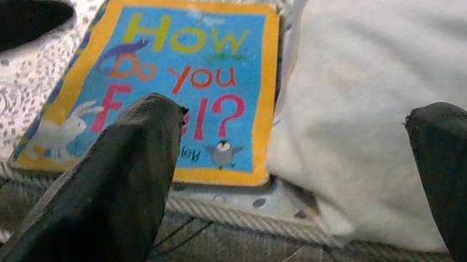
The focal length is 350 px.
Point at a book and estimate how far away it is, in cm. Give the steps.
Position in the image: (206, 54)
Edges: (59, 82), (274, 96)
Size in the image = √((274 − 59)² + (96 − 82)²) = 215 px
True size ≈ 16.8 cm
Distance = focal length × true size ÷ size in the image = 350 × 16.8 ÷ 215 = 27.3 cm
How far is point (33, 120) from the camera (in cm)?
25.6
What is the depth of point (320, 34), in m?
0.187
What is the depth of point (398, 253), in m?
0.189
